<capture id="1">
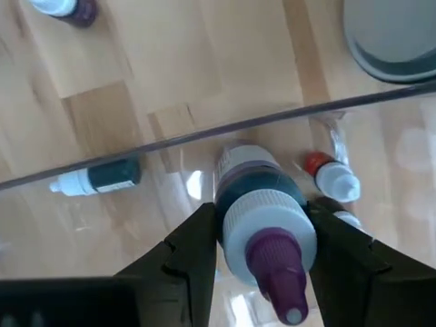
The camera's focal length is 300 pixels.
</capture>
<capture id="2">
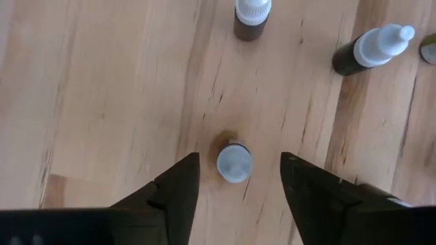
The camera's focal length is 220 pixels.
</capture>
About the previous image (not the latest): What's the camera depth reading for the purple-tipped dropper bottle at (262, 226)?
The camera is 85 mm from the purple-tipped dropper bottle at (262, 226).
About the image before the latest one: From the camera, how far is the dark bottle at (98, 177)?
That's 165 mm.
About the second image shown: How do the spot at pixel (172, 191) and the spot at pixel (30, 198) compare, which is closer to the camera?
The spot at pixel (172, 191).
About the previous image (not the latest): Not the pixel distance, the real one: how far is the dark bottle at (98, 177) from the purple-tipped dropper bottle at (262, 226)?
roughly 112 mm
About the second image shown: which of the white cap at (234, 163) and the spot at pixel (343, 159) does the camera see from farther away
I'd go with the spot at pixel (343, 159).
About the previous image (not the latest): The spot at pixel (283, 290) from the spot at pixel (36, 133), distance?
Estimated: 172 mm.
